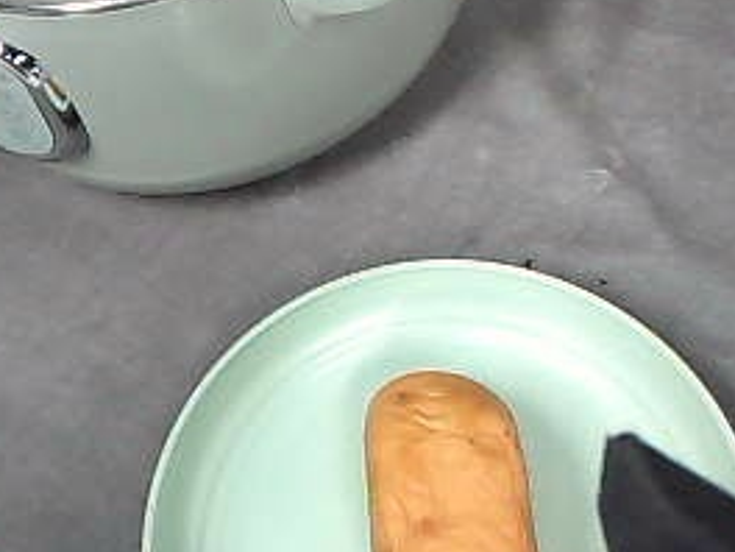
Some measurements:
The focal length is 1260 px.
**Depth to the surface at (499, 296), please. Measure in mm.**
About 471 millimetres

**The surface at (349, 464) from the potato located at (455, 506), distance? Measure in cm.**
About 6.4 centimetres

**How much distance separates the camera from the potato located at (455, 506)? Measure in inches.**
About 15.9 inches

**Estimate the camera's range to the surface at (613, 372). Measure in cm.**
About 45.6 centimetres

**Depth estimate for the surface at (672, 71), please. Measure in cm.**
About 52.9 centimetres

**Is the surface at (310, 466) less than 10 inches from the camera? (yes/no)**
No

